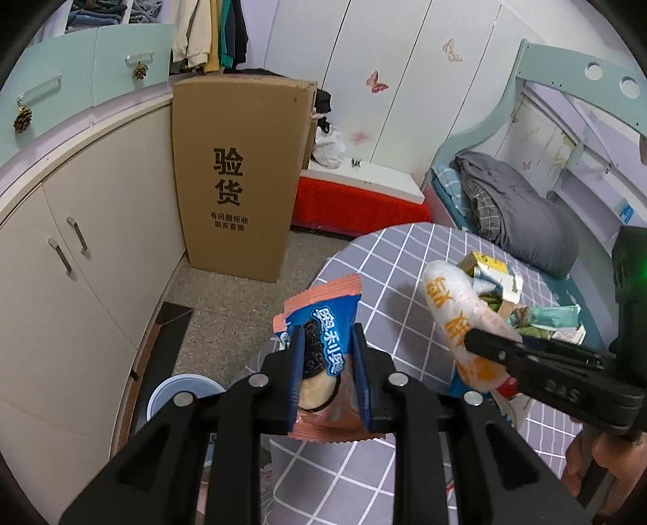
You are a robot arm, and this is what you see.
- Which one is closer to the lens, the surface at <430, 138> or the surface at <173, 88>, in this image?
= surface at <173, 88>
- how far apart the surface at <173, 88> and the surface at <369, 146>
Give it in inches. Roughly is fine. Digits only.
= 44
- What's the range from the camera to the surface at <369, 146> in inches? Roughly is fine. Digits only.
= 52
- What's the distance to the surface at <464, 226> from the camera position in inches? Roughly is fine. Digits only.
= 41
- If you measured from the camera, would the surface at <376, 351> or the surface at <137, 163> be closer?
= surface at <376, 351>
